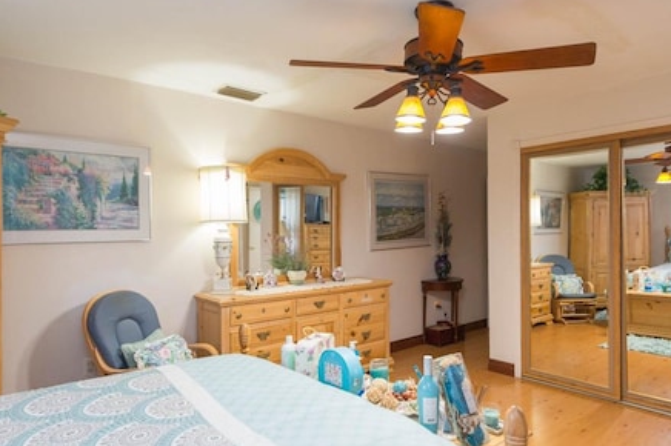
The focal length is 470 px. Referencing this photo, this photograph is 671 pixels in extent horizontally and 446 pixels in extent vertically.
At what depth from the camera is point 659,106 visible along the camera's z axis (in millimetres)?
3318

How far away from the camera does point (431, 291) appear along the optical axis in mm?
5442

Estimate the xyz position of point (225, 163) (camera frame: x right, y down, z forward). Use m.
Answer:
(-0.90, -0.48, 3.90)

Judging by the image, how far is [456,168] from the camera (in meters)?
5.89

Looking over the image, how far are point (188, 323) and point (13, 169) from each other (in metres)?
1.58

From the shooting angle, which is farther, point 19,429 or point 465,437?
point 465,437

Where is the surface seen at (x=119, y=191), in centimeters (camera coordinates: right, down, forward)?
(-151, -22, 334)

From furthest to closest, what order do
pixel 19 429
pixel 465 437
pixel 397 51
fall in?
pixel 397 51 > pixel 465 437 > pixel 19 429

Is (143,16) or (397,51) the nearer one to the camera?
(143,16)

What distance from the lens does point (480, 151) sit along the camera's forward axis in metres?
6.20

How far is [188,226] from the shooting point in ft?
12.2

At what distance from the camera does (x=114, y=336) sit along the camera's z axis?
2948 mm

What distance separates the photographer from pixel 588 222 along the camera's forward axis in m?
3.77

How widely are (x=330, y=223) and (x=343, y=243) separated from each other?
10.7 inches

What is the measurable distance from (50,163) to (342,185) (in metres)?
2.53

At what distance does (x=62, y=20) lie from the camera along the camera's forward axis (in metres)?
2.44

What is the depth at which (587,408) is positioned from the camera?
3431mm

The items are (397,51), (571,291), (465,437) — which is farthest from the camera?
(571,291)

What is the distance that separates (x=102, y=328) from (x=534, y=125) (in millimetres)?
3663

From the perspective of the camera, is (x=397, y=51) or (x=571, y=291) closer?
(x=397, y=51)

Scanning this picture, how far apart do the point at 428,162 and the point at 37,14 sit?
13.5ft

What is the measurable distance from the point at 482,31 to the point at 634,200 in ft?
6.47

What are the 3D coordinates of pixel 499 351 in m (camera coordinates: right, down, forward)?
(1.51, 1.18, 4.28)
